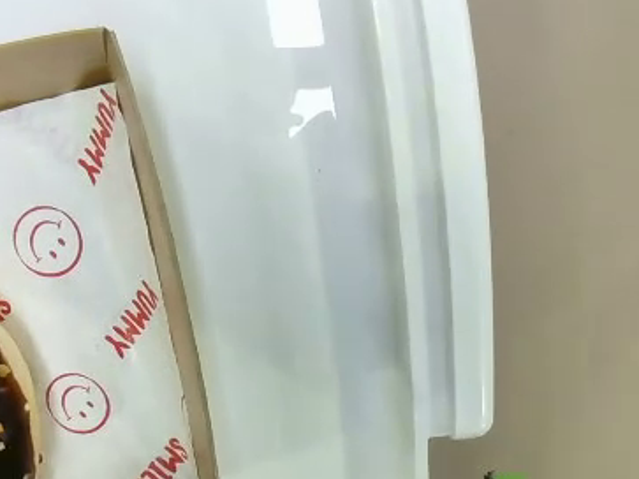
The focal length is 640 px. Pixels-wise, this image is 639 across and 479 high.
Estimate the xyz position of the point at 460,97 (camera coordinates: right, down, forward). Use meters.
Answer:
(0.028, -0.028, 0.123)

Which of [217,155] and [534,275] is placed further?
[534,275]

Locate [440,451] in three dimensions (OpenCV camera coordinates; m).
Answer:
(0.036, 0.060, 0.175)

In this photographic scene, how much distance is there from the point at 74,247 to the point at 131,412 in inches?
1.81

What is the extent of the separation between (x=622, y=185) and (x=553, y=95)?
0.103 feet

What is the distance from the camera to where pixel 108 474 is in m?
0.159

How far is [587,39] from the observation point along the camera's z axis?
14.9 centimetres

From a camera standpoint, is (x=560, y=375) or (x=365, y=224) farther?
(x=560, y=375)

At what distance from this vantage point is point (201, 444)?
0.147 metres

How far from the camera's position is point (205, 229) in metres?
0.145

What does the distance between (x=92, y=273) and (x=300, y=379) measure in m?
0.057

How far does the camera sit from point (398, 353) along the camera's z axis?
0.153 m

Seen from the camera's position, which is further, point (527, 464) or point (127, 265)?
point (527, 464)

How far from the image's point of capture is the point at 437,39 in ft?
0.391

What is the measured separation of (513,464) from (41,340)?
139mm

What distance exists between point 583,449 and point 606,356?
3.2 cm

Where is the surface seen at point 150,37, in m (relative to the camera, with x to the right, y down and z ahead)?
(-0.036, -0.045, 0.132)

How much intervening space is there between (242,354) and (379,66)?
0.247 feet

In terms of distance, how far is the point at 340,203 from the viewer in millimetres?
145

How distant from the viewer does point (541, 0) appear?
146 millimetres

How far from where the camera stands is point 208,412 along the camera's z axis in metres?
0.151
